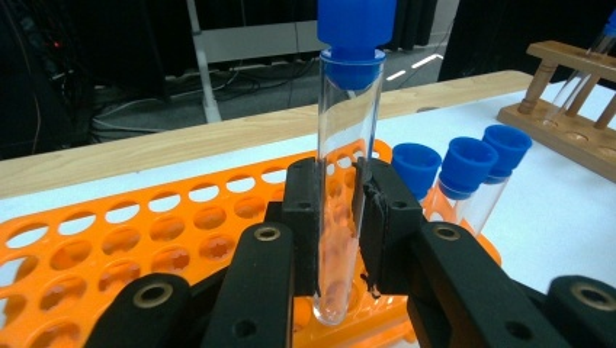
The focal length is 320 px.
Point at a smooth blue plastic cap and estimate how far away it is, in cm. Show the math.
Pixel: (506, 138)
Endpoints: (504, 124), (512, 172)
Size in pixels = √((512 - 504)² + (172 - 124)²) = 49 px
Physical size ≈ 1.9 cm
Distance from the camera = focal length × physical size / size in pixels = 320 × 1.9 / 49 = 12.4 cm
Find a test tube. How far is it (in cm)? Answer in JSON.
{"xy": [352, 61], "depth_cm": 5.8}
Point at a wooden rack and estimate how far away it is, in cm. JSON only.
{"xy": [580, 138], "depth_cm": 30.9}
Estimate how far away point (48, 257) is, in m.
0.15
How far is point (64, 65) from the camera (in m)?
1.42
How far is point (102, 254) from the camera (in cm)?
15.4
